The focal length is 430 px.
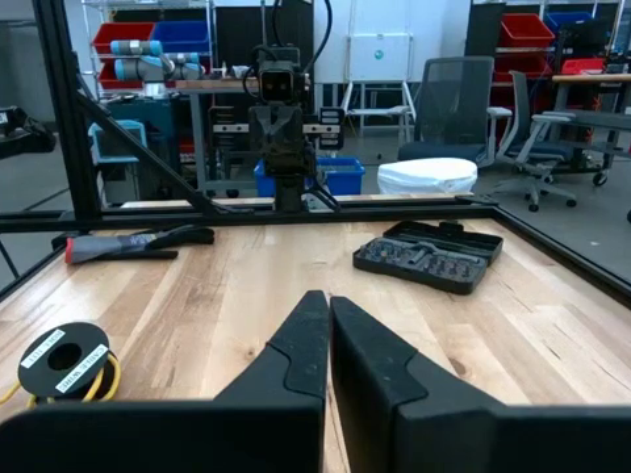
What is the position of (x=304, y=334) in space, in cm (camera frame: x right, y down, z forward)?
(-0.2, 1.9, 8.0)

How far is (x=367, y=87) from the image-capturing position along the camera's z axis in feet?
16.405

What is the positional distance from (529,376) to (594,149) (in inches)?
151.85

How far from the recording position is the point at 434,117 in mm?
3031

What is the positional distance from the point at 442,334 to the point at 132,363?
0.992ft

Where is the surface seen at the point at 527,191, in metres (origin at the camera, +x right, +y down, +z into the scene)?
(1.792, -0.384, 3.714)

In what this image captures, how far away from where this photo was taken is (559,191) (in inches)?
140.97

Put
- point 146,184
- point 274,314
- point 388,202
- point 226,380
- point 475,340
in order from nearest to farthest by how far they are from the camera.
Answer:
point 226,380
point 475,340
point 274,314
point 388,202
point 146,184

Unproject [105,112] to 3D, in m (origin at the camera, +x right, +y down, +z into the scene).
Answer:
(-0.347, -0.206, 0.681)

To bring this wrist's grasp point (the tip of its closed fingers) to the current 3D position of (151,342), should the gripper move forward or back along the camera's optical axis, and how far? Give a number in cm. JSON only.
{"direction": "forward", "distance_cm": 30.7}

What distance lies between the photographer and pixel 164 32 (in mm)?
3447

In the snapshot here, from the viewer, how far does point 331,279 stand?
1.808 feet

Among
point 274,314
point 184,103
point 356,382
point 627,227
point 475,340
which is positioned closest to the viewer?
point 356,382

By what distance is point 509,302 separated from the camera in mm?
495

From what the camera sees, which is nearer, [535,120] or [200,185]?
[200,185]

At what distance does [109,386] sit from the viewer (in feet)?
1.110

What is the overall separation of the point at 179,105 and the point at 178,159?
1.047ft

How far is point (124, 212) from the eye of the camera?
780 millimetres

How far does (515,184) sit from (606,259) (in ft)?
4.280

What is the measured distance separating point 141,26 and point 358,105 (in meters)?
2.563

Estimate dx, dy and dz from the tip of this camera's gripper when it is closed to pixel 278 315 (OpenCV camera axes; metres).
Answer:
(-0.046, 0.068, 0.357)

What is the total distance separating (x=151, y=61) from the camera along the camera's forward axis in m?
2.367

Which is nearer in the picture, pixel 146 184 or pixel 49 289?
pixel 49 289

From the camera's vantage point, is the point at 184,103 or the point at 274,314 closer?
the point at 274,314

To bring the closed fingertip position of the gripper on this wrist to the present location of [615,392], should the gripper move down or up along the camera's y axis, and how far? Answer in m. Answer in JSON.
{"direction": "down", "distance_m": 0.108}

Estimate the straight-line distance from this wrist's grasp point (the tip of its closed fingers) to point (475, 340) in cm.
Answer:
36.0

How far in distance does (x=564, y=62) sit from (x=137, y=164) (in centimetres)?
386.0
